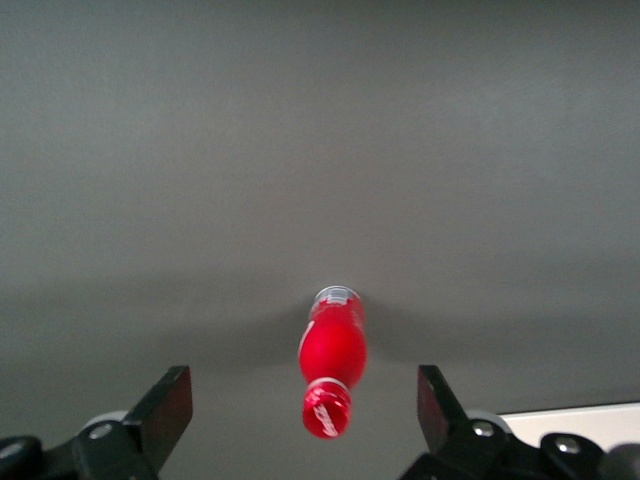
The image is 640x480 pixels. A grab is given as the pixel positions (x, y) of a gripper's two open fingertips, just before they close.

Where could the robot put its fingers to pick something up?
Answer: [[288, 375], [367, 378]]

